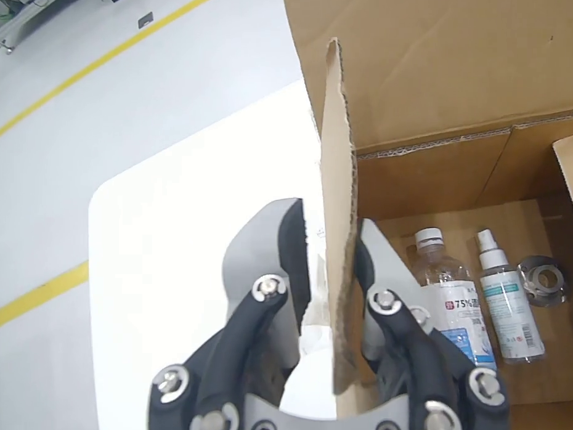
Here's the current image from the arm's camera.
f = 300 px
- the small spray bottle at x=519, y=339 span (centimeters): 14
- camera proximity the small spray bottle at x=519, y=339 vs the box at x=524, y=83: box
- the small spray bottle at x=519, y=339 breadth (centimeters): 4
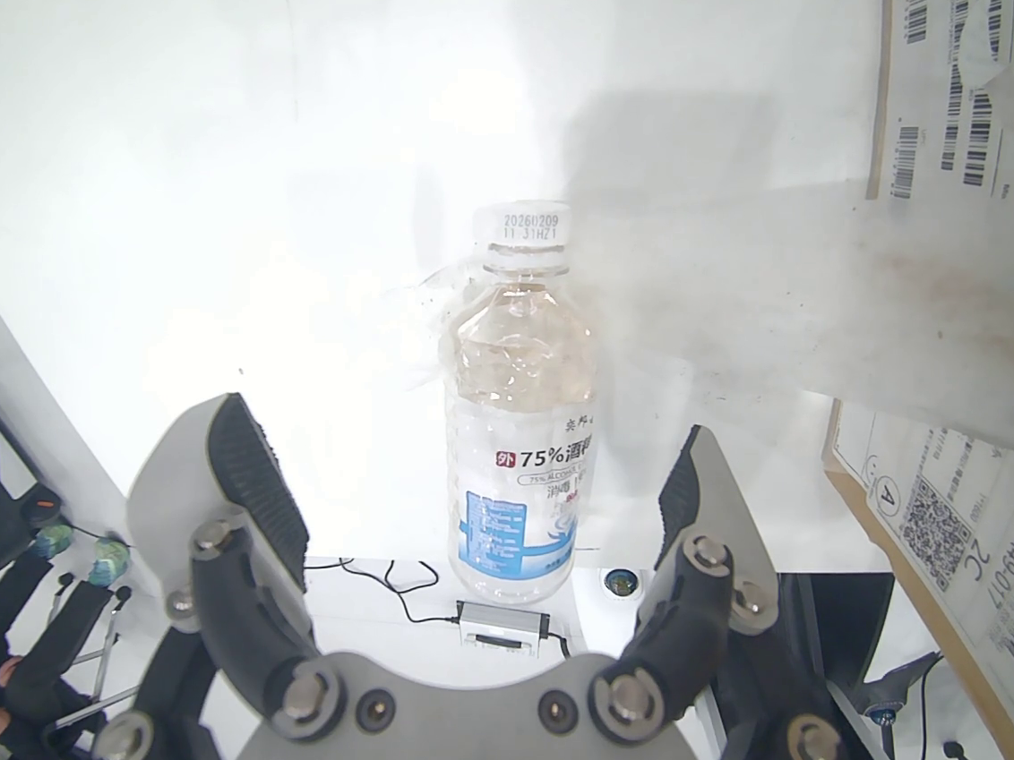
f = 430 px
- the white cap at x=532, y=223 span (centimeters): 4
